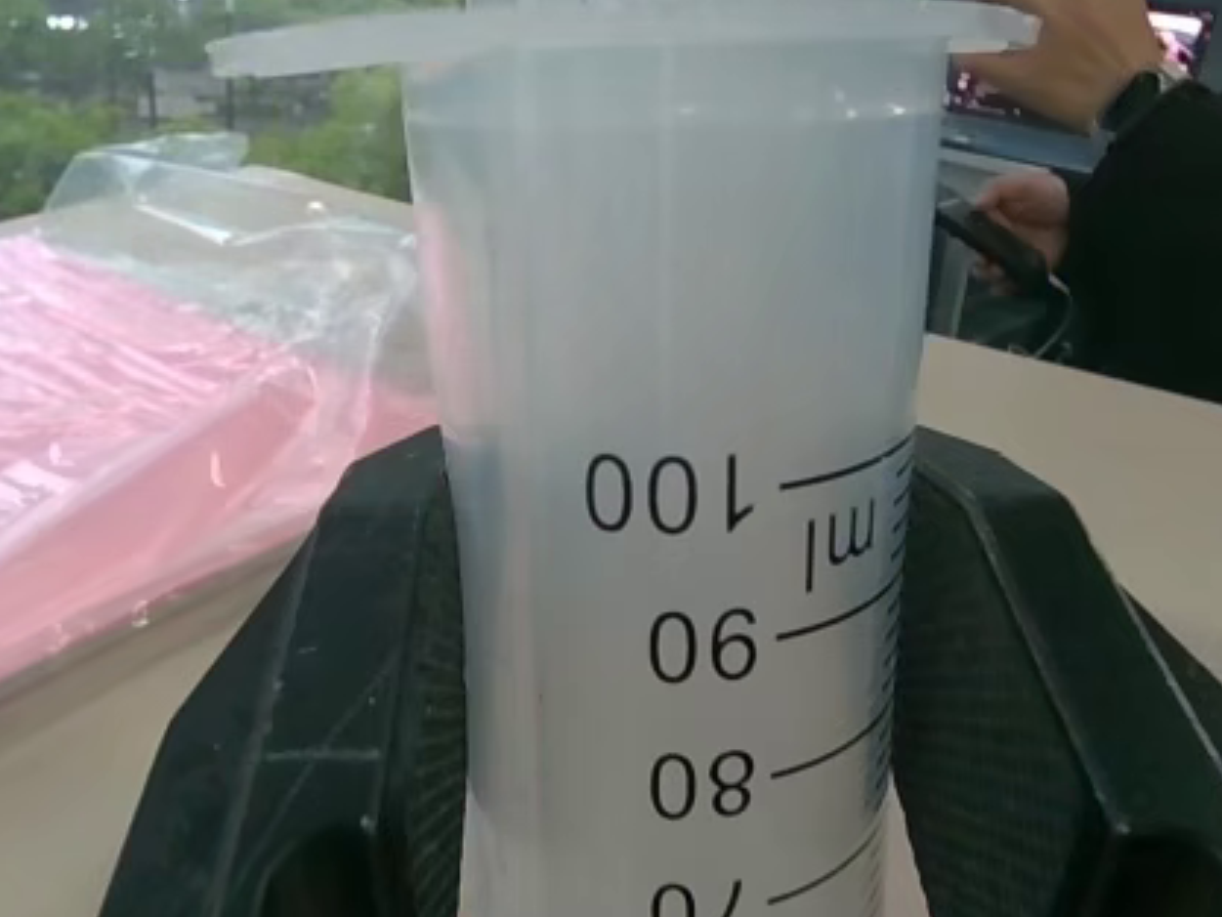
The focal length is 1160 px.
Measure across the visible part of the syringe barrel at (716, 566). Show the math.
Real size ≈ 3.0 cm
Edge pixels: (464, 566), (895, 566)
Size in pixels = 895 - 464 = 431 px
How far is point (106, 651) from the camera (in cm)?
27.7
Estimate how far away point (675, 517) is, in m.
0.074
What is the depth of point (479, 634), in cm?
8.4
